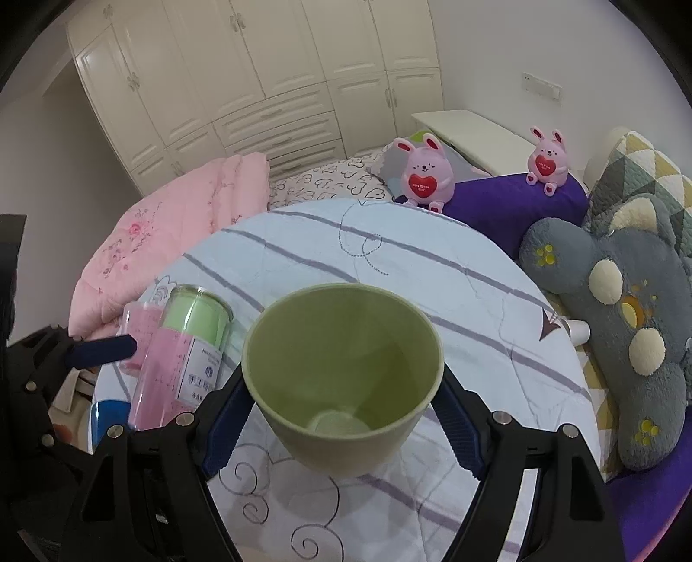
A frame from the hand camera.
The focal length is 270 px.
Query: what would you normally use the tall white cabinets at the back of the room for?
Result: storing clothes and household things
Query: Quick check: how far is the surface at (267,491) from the surface at (186,196)? Use mm.
Result: Somewhere around 1155 mm.
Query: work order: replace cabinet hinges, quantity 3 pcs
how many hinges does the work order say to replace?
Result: the work order says to replace 3 pcs.
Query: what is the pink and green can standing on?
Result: it's standing on the table with the white patterned cloth.
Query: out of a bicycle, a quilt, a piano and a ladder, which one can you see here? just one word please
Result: quilt
Query: Tell me: the surface at (271,493) or the round table near (476,277), which is nearer the camera?
Result: The surface at (271,493) is closer to the camera.
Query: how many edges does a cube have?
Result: a cube has twelve edges.
